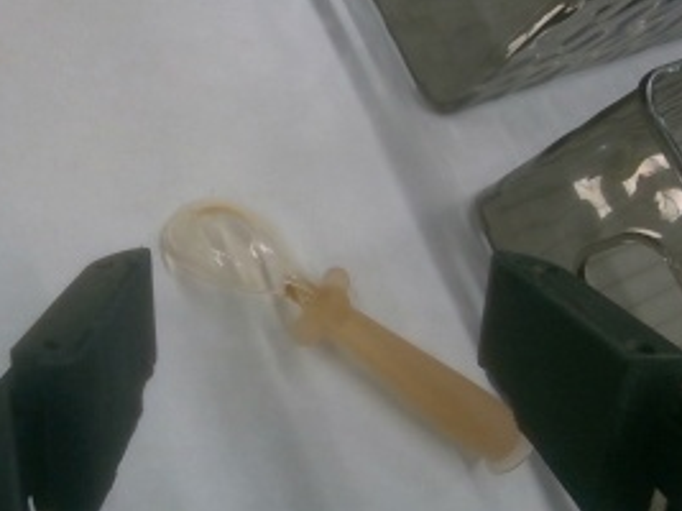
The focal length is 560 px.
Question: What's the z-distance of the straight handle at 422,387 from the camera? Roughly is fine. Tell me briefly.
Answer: Depth: 17 centimeters.

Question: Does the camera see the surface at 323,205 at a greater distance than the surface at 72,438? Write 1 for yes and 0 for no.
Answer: 1

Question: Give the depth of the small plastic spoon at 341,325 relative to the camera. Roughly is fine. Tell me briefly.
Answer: Estimated at 17 centimeters.

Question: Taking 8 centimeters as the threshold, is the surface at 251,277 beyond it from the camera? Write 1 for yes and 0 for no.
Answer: 1

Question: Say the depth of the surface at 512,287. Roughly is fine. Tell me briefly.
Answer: About 10 centimeters from the camera.

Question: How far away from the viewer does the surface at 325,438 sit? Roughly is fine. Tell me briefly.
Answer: It's 17 centimeters away.

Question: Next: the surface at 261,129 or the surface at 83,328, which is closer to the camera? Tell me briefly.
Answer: The surface at 83,328 is closer.

